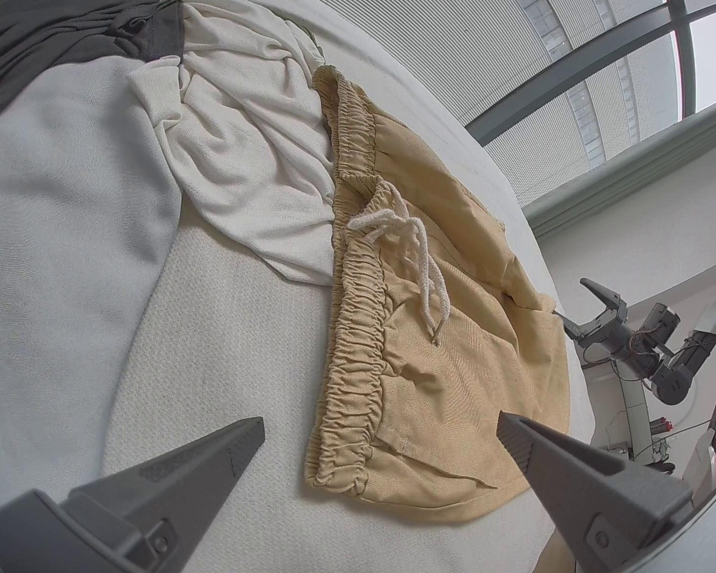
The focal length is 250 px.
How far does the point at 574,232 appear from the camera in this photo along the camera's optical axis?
1.451m

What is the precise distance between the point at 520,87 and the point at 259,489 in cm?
164.1

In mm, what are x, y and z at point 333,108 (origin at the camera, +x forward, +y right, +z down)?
(189, -22, -153)

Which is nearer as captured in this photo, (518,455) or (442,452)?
(518,455)

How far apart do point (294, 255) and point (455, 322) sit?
0.147m

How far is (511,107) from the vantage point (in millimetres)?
981

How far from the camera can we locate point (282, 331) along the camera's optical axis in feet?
0.391

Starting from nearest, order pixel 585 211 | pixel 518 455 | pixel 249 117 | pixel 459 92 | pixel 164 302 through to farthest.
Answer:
pixel 518 455
pixel 164 302
pixel 249 117
pixel 459 92
pixel 585 211

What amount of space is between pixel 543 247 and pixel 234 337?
216.4 cm

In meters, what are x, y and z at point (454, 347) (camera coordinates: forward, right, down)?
(0.202, 0.083, 0.052)

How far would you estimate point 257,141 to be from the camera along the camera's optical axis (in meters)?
0.127

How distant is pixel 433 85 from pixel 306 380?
1395 mm

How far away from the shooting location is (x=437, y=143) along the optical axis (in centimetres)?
45.0

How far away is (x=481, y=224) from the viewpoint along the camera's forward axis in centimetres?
21.2

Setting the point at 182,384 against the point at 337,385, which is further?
the point at 337,385

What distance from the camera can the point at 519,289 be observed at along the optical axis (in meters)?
0.275

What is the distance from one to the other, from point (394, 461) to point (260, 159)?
17.5 centimetres

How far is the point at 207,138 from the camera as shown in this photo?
0.101 m

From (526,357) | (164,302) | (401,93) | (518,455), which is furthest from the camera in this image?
(401,93)

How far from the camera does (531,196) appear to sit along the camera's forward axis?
1467mm

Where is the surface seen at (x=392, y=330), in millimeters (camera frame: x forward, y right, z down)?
(143, 20, 26)

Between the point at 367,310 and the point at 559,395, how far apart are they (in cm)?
38.5
